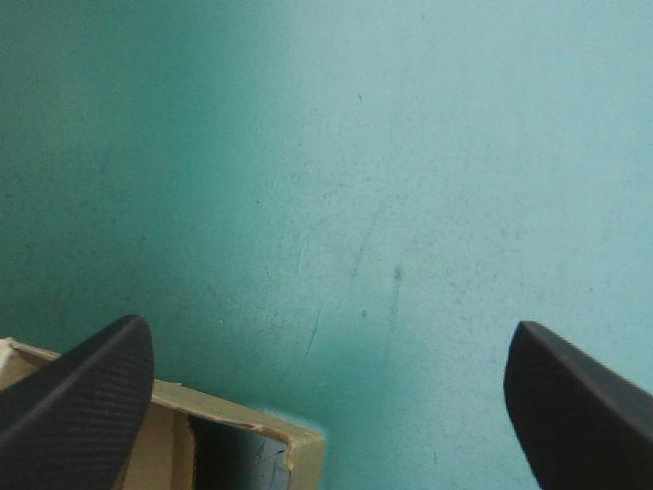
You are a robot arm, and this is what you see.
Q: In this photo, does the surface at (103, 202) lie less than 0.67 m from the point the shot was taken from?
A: Yes.
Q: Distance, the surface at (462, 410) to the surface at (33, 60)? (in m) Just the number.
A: 0.431
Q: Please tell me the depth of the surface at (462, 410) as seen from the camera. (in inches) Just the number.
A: 13.3
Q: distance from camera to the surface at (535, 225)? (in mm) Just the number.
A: 365
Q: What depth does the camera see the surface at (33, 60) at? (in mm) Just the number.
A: 422
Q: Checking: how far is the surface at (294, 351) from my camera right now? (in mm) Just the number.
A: 355
